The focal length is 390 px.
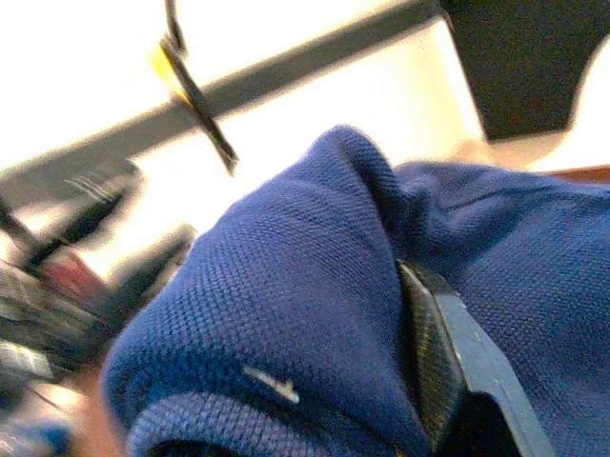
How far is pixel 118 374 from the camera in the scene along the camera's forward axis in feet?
0.206

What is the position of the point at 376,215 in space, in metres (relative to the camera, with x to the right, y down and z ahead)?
(0.017, -0.002, 0.096)

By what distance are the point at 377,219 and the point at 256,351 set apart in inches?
2.03

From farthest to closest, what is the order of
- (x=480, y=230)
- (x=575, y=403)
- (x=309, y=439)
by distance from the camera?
(x=480, y=230)
(x=575, y=403)
(x=309, y=439)

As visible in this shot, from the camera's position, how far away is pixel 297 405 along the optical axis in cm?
5.5

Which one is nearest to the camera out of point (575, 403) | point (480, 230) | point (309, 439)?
point (309, 439)

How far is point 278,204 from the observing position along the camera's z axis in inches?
3.30

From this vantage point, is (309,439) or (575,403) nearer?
(309,439)

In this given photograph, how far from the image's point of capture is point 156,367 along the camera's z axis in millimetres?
58

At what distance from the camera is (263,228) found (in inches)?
2.96

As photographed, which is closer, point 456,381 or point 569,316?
point 456,381

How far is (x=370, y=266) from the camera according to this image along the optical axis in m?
0.084

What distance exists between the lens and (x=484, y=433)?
0.203 ft

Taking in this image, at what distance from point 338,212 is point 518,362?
0.171ft

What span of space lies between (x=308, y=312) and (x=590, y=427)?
68 millimetres

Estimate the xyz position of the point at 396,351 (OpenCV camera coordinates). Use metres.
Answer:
(0.018, 0.026, 0.076)

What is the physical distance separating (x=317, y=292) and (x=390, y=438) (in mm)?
26

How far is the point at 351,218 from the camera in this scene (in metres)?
0.088

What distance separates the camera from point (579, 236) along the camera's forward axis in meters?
0.103

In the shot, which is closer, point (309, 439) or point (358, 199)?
point (309, 439)

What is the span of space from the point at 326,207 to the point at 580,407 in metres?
0.069

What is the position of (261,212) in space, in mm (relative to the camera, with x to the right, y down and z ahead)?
(-10, -2, 81)

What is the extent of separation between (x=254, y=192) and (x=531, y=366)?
7.4cm
